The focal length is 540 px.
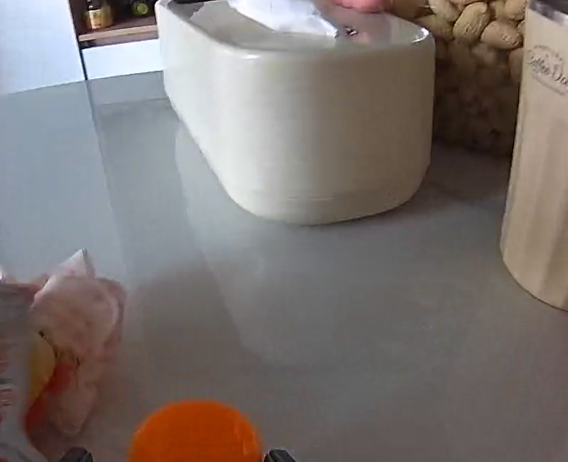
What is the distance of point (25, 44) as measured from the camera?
134.0cm

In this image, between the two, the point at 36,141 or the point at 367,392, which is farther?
the point at 36,141

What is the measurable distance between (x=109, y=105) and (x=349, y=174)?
263 millimetres

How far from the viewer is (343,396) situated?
0.200 m

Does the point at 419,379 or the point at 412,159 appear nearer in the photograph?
the point at 419,379

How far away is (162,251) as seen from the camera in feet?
0.901

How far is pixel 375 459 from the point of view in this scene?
177 mm

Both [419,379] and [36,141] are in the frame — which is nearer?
[419,379]

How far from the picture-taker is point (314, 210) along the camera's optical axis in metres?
0.290

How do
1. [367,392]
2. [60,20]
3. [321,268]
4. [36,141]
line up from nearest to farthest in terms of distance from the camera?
[367,392] → [321,268] → [36,141] → [60,20]

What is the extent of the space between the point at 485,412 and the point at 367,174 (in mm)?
140

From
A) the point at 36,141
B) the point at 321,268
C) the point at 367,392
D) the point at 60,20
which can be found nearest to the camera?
the point at 367,392

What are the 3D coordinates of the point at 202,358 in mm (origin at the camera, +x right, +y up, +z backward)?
(-33, -51, -214)

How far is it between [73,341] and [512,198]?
208 mm

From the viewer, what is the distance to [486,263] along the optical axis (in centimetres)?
26.9

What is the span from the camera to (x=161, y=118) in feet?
1.373

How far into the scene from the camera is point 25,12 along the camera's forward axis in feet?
4.237

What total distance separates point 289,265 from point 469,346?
0.094 meters

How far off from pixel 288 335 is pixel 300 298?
24mm

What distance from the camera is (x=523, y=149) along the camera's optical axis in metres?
0.233

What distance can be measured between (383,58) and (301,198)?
0.280 ft

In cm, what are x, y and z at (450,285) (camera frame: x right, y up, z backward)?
(8.1, -2.3, -25.4)

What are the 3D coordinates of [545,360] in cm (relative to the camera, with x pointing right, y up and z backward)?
(11.6, -5.0, -21.5)
